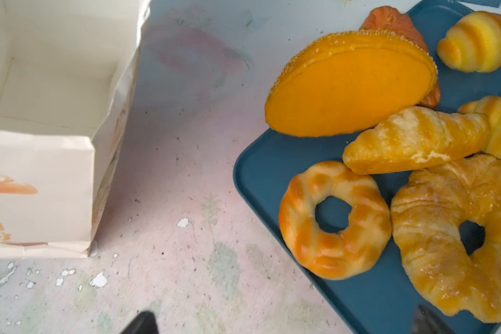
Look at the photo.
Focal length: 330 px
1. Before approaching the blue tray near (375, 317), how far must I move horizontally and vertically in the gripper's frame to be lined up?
right: 3.5 inches / down: 7.1 inches
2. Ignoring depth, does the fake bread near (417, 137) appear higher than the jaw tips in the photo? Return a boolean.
true
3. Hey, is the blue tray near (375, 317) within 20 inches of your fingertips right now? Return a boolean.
true
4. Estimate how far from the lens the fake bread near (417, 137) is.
11.9 inches
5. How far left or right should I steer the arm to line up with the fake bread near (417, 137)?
right: 5.1 inches
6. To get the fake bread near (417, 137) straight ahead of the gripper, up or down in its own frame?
down
